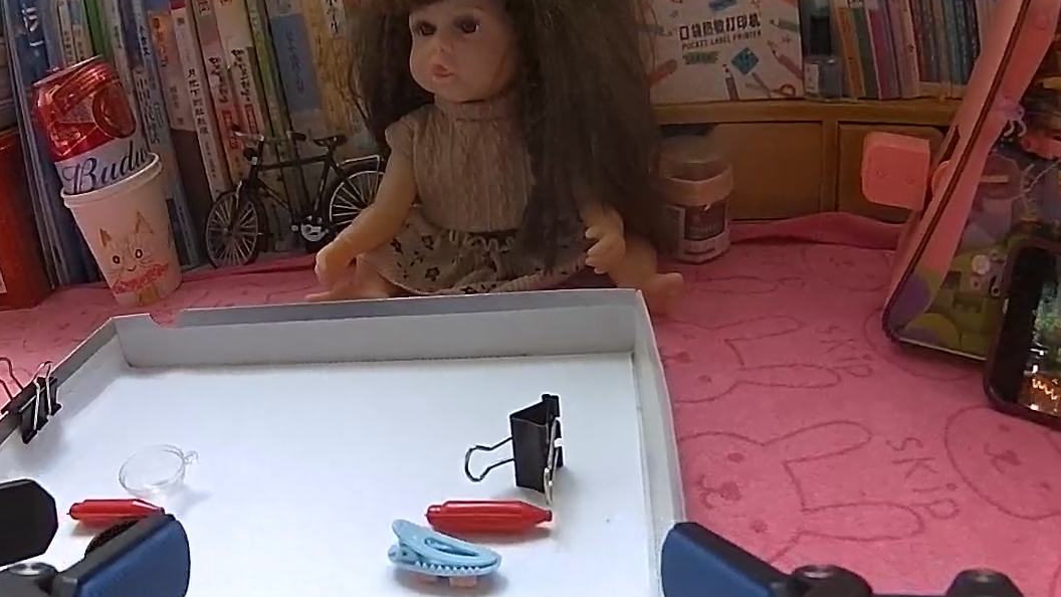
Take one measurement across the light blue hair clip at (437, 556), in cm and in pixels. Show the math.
Actual size: about 3.3 cm
Endpoints: (396, 541), (486, 574)
Size in pixels = sqrt((486 - 396)^2 + (574 - 541)^2) = 96 px
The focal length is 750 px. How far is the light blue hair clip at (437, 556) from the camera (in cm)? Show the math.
Distance = focal length * actual size / size in pixels = 750 * 3.3 / 96 = 25.8 cm
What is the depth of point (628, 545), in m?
0.252
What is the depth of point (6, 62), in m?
0.511
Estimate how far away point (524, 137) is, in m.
0.416
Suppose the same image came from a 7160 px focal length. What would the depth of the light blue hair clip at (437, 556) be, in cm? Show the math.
Distance = focal length * actual size / size in pixels = 7160 * 3.3 / 96 = 246.1 cm
